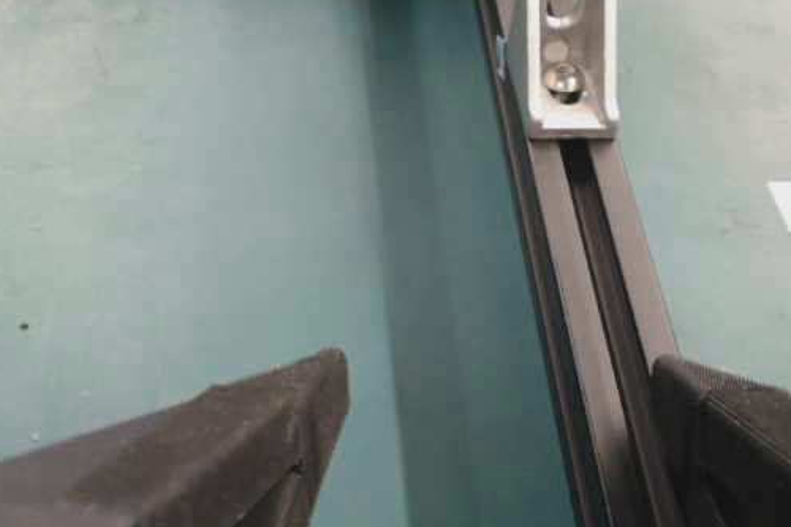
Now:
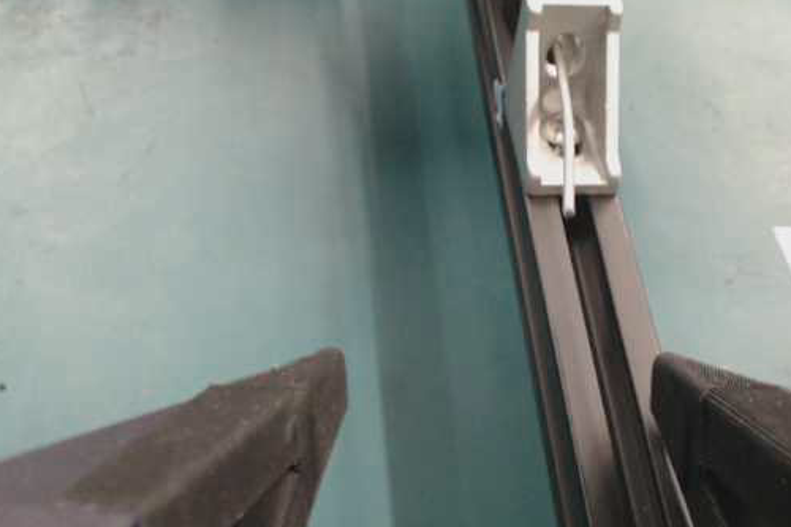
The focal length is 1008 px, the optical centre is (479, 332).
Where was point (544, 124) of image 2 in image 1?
[545, 72]
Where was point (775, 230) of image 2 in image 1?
[769, 184]
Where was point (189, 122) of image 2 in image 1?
[200, 83]
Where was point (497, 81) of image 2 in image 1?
[499, 36]
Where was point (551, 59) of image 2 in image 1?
[551, 10]
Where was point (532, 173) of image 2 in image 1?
[533, 117]
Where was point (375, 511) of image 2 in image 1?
[384, 443]
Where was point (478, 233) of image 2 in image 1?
[481, 187]
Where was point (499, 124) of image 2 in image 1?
[501, 76]
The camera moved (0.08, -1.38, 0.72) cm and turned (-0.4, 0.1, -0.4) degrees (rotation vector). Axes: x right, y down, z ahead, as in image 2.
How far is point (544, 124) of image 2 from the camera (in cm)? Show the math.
Match in image 1: (545, 72)
Lens distortion: small
Corrected for the turn = (545, 72) rotated by (0.4, -0.1, 0.4) degrees = (545, 65)
Disparity in y = 65 - 124 = -59 px
Pixels from centre = 65 - 332 = -267 px
Depth = (focal length × move down - pixels from centre × move ahead) / disparity = (1008 × (-1.38) - (-267) × 0.72) / (-59) = (-1391.04 - (-192.24)) / (-59) = -1198.8 / (-59) = 20.3 cm
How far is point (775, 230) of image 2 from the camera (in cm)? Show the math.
Match in image 1: (769, 184)
Lens distortion: small
Corrected for the turn = (769, 184) rotated by (0.4, -0.1, 0.4) degrees = (768, 179)
Disparity in y = 179 - 230 = -51 px
Pixels from centre = 179 - 332 = -153 px
Depth = (focal length × move down - pixels from centre × move ahead) / disparity = (1008 × (-1.38) - (-153) × 0.72) / (-51) = (-1391.04 - (-110.16)) / (-51) = -1280.88 / (-51) = 25.1 cm
